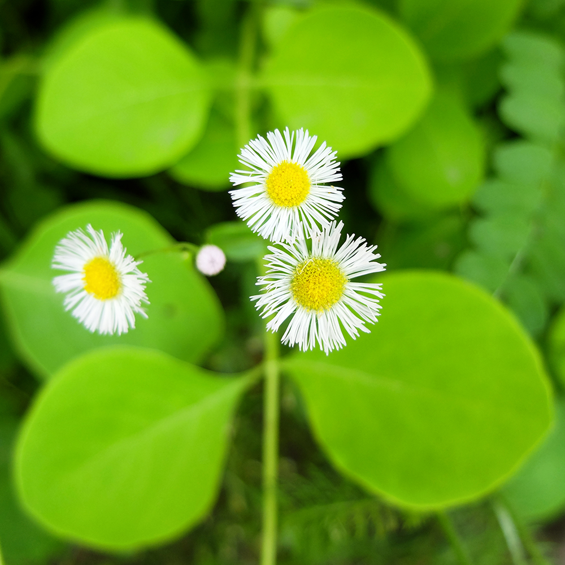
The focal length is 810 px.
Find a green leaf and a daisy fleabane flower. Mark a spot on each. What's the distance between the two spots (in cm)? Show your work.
Green leaf: at (428, 393), depth ≈ 15.3 cm
Daisy fleabane flower: at (320, 289), depth ≈ 10.4 cm
Gap in the image plane ≈ 3.0 cm
Depth gap = 15.3 - 10.4 = 4.9 cm
Total distance = √(gap in the image plane² + depth gap²) = √(3.0² + 4.9²) = 5.7 cm
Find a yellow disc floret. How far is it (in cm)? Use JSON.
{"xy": [317, 283], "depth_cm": 10.4}
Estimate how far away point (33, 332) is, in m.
0.17
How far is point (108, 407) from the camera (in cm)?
16.3
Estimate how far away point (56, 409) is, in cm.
16.1
